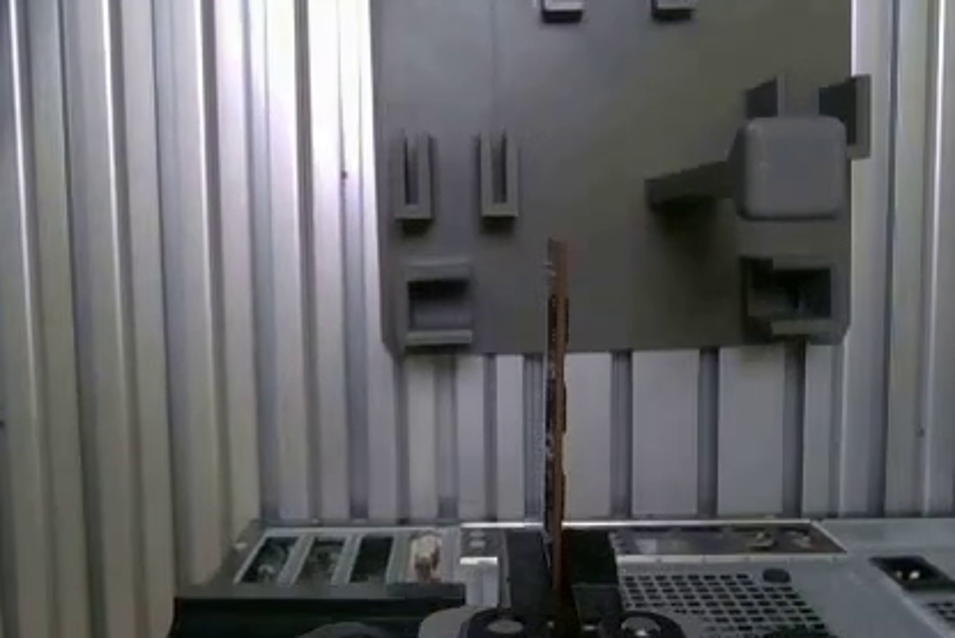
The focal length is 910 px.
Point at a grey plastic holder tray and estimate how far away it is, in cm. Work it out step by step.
Pixel: (613, 19)
Opposite edges: (376, 100), (866, 86)
Span in the image = sqrt((866 - 376)**2 + (100 - 86)**2) = 490 px
Real span ~ 19.8 cm
Distance from the camera = focal length * real span / span in the image = 910 * 19.8 / 490 = 36.8 cm
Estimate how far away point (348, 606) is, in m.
0.275
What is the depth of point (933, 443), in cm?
41.2
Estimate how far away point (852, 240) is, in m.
0.404
